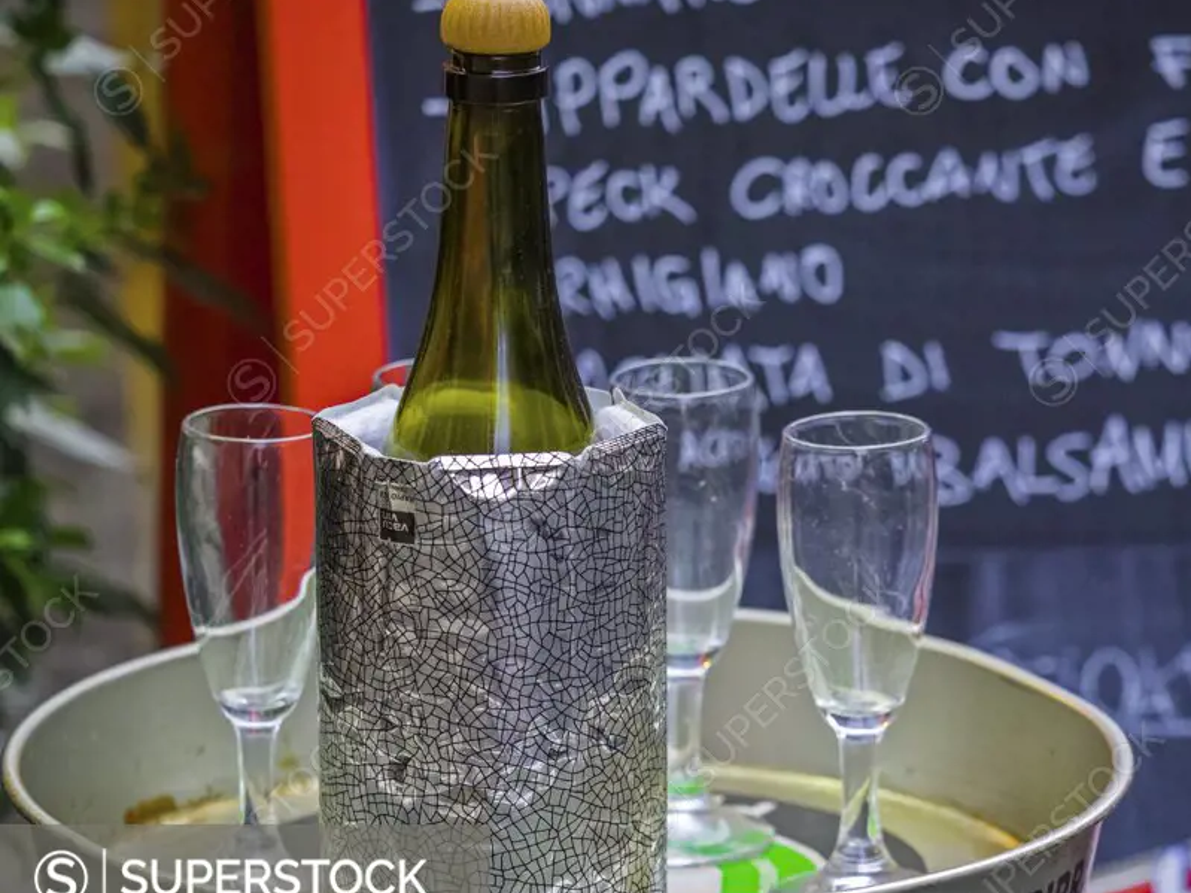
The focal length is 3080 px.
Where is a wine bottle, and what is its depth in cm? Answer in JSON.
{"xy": [494, 252], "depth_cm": 104.7}
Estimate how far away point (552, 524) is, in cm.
101.5
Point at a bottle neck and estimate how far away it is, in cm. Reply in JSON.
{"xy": [498, 197], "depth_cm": 102.8}
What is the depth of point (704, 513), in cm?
119.8
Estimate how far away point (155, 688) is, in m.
1.219
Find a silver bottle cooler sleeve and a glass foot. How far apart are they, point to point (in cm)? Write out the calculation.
Silver bottle cooler sleeve: at (498, 653), depth ≈ 101.6 cm
Glass foot: at (842, 878), depth ≈ 114.4 cm
Gap across the image ≈ 14.7 cm
Depth gap = 114.4 − 101.6 = 12.8 cm
Straight-line distance = √(gap across the image² + depth gap²) = √(14.7² + 12.8²) = 19.5 cm
